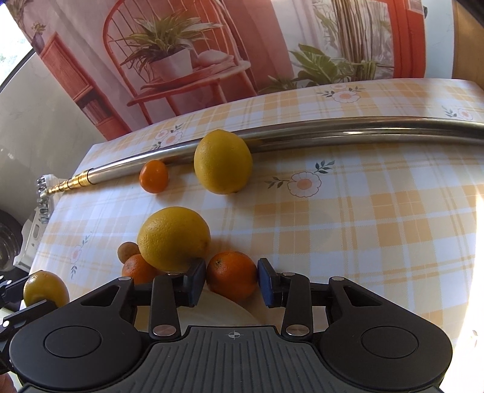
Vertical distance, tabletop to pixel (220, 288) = 4.2 cm
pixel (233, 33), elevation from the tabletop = 6.5 cm
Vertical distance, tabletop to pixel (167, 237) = 4.7 cm
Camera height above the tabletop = 16.3 cm
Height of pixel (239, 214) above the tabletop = 0.0 cm
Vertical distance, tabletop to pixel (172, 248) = 4.1 cm
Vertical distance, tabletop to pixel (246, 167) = 2.8 cm
